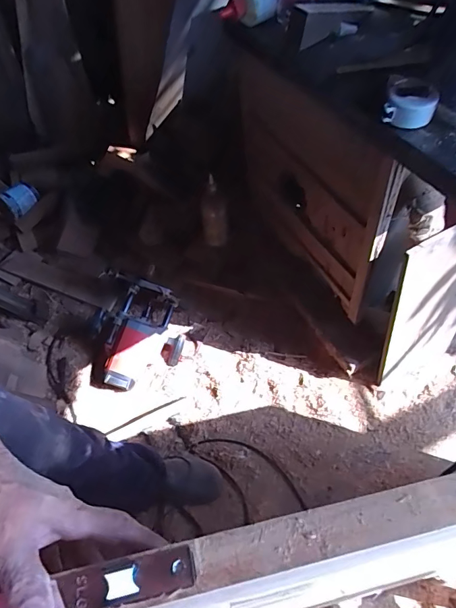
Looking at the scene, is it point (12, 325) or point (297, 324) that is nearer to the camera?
point (297, 324)

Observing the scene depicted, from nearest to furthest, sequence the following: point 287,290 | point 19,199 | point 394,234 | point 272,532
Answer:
point 272,532 < point 394,234 < point 287,290 < point 19,199

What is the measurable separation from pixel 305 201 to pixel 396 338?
0.423m

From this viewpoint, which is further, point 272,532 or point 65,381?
point 65,381

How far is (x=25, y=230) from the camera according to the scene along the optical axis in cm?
164.8

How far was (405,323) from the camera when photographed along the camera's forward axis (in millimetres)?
992

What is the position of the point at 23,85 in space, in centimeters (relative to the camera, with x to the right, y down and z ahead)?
(-98.3, -105.4, 198.9)

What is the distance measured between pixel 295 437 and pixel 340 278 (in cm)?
46.4

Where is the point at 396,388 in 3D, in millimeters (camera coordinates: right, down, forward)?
(485, 244, 1190)

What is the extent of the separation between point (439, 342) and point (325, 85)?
88.6 cm

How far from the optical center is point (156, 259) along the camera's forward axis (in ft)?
4.779

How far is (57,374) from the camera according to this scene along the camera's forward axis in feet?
4.217

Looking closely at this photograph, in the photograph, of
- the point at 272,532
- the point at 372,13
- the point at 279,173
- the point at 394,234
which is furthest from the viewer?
the point at 279,173

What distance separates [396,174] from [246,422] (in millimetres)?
769

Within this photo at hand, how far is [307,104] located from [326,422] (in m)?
0.823

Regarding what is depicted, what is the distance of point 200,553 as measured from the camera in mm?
260

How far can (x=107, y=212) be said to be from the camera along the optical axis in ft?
5.161

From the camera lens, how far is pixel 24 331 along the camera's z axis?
1.399 metres

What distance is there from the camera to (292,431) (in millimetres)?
1170

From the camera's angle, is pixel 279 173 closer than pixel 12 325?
Yes

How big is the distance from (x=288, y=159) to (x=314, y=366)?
595mm

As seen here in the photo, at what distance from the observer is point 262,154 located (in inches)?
48.21

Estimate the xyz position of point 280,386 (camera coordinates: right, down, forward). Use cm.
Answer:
(15.4, 24.4, 121.8)
